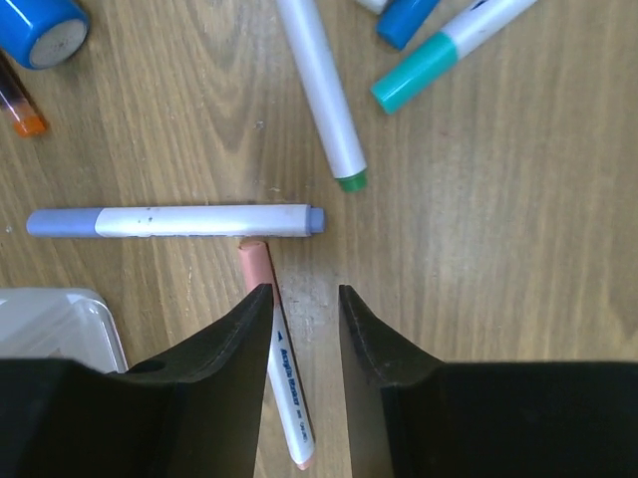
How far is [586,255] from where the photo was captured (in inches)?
6.43

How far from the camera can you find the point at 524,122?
0.480ft

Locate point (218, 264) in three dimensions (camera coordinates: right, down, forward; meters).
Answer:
(-0.046, 0.009, 0.173)

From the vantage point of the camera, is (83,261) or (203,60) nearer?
(203,60)

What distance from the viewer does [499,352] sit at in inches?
7.15

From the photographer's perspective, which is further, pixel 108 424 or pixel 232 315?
pixel 232 315

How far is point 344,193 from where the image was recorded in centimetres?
15.9

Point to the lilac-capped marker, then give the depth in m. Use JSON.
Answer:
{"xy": [169, 221], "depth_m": 0.159}

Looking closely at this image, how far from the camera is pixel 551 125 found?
0.479 feet

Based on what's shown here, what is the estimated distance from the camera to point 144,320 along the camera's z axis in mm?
185

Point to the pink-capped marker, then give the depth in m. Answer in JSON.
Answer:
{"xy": [289, 397], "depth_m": 0.187}

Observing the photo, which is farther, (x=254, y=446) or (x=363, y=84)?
(x=363, y=84)

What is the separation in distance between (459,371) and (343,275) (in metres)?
0.138

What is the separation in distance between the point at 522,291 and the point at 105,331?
18.8cm

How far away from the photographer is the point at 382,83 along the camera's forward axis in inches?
5.47

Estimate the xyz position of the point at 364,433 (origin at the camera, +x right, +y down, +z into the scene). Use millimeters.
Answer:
(8, 35, 71)

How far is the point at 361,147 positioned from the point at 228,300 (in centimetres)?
9.0

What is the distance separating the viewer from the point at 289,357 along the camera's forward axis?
0.182 metres
